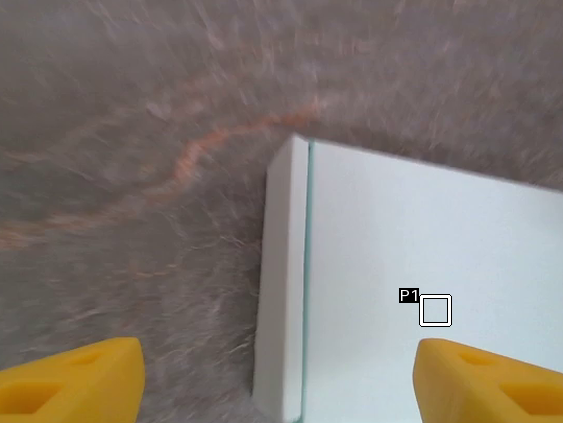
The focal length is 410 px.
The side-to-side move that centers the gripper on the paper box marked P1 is 6 cm right.
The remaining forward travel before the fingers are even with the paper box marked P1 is 6 cm.
